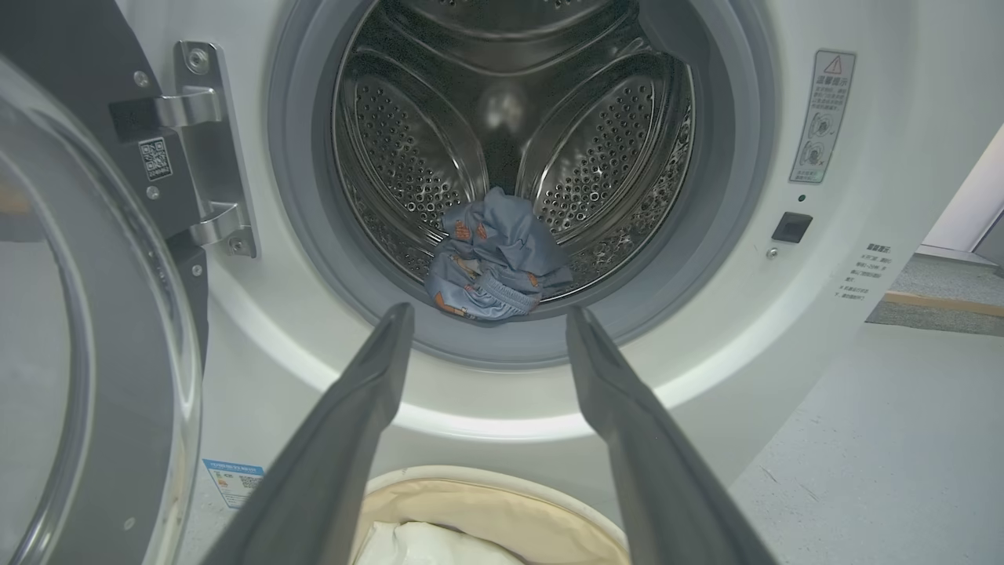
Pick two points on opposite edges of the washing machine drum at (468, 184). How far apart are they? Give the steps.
Physical span ≈ 33.5 cm
Edges: (278, 184), (758, 184)
Apparent span = 758 − 278 = 480 px
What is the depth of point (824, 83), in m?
0.230
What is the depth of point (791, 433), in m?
0.743
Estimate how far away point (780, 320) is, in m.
0.315
